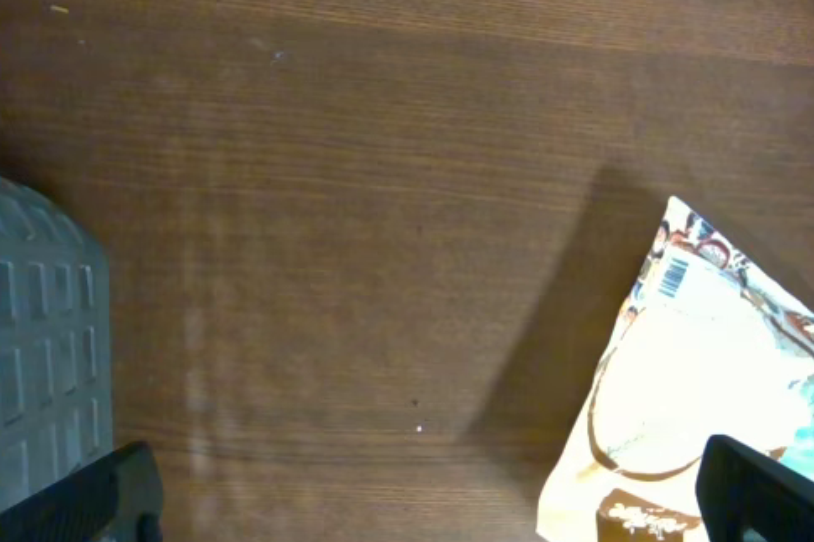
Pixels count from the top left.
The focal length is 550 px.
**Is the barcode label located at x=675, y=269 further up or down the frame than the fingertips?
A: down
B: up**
B: up

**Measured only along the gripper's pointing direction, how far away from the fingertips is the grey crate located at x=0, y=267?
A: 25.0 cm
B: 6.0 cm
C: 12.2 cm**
C: 12.2 cm

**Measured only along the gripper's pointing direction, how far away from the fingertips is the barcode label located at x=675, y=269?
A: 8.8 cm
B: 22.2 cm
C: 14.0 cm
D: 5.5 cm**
B: 22.2 cm

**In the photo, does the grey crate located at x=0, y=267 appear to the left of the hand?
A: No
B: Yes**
B: Yes

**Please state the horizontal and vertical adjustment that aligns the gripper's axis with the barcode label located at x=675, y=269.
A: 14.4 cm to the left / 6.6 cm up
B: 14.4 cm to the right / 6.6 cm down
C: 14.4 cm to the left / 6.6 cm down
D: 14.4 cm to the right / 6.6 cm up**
B: 14.4 cm to the right / 6.6 cm down

